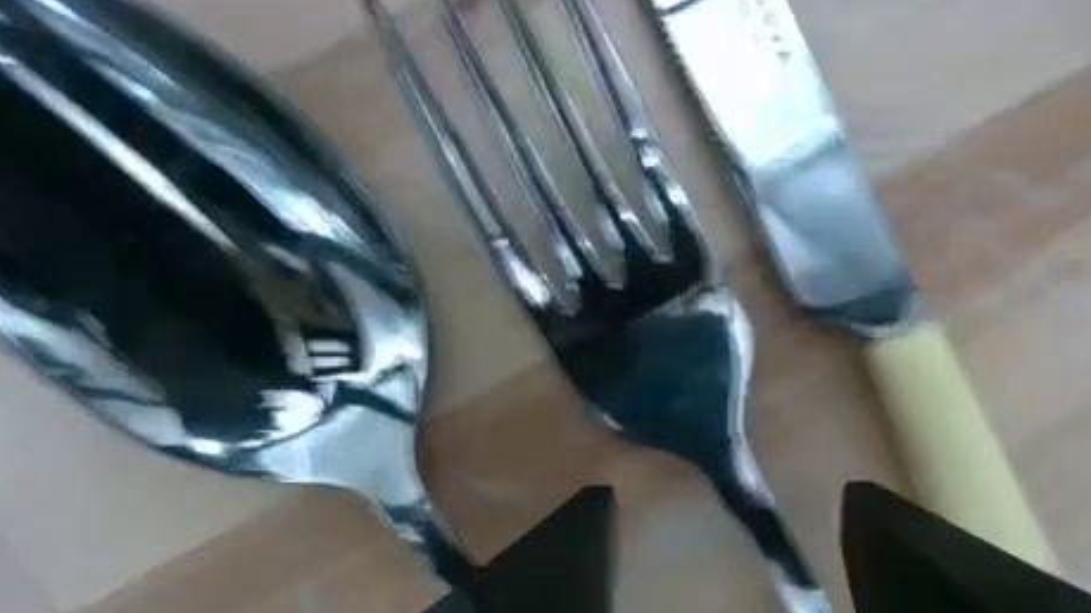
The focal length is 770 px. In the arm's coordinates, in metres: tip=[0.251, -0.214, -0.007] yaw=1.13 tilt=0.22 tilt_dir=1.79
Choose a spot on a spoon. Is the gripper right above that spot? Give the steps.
Spoon: at (143, 224)
Spot straight below the gripper: (715, 504)
Offset right in the picture ≈ -0.064 m
Offset up in the picture ≈ 0.040 m
Picture right, in the arm's axes = (cos(yaw), sin(yaw)) = (cos(1.13), sin(1.13)) = (0.427, 0.904)
Picture up, in the arm's axes = (-sin(yaw), cos(yaw)) = (-0.904, 0.427)
Move = offset right × picture right + offset up × picture up = -0.064 × (0.427, 0.904) + 0.040 × (-0.904, 0.427) = (-0.063, -0.041) m
New position = tip + move = (0.251, -0.214) + (-0.063, -0.041) = (0.188, -0.255) m
Distance to move = √((-0.063)² + (-0.041)²) = 0.075 m
Lined up (within 0.02 m)? 0.075 ≥ 0.02, so no
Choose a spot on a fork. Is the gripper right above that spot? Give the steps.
Fork: at (638, 317)
Spot straight below the gripper: (715, 504)
Offset right in the picture ≈ -0.011 m
Offset up in the picture ≈ 0.027 m
Picture right, in the arm's axes = (cos(yaw), sin(yaw)) = (cos(1.13), sin(1.13)) = (0.427, 0.904)
Picture up, in the arm's axes = (-sin(yaw), cos(yaw)) = (-0.904, 0.427)
Move = offset right × picture right + offset up × picture up = -0.011 × (0.427, 0.904) + 0.027 × (-0.904, 0.427) = (-0.029, 0.002) m
New position = tip + move = (0.251, -0.214) + (-0.029, 0.002) = (0.222, -0.212) m
Distance to move = √((-0.029)² + 0.002²) = 0.029 m
Lined up (within 0.02 m)? 0.029 ≥ 0.02, so no
